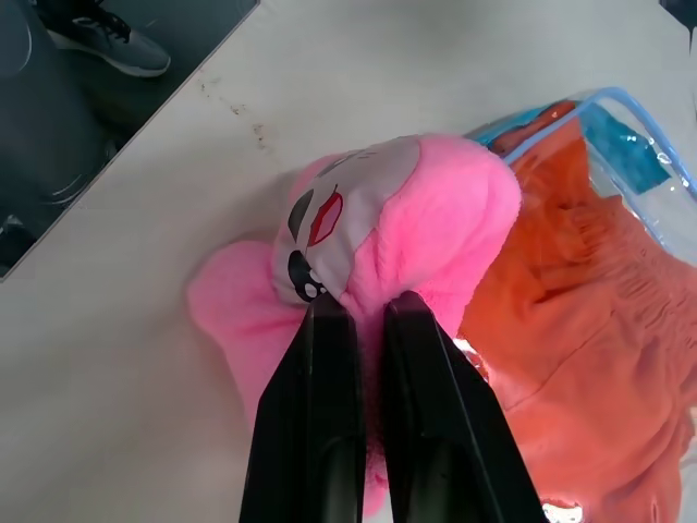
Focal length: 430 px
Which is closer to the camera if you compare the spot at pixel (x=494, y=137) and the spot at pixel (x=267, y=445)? The spot at pixel (x=267, y=445).
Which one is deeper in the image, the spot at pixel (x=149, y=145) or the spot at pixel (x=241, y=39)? The spot at pixel (x=241, y=39).
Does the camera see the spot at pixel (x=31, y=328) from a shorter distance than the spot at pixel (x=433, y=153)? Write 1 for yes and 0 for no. 0
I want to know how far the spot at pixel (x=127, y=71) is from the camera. 880 mm.
